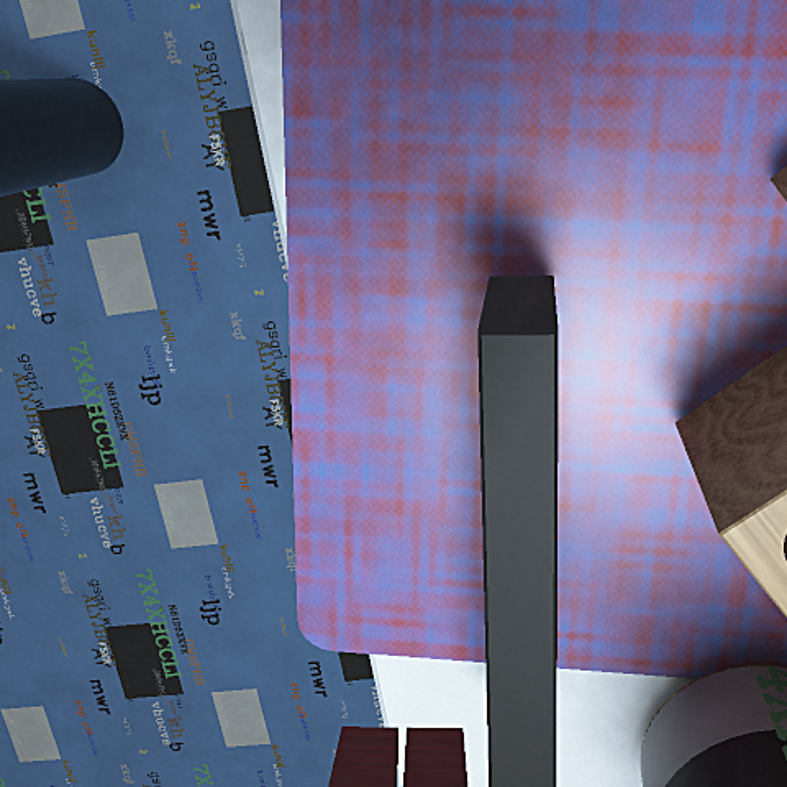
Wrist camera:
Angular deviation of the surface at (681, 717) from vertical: 0°
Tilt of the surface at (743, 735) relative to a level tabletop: 90°
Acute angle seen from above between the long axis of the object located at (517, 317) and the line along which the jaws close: 86°
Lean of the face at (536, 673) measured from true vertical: 90°
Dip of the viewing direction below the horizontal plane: 69°
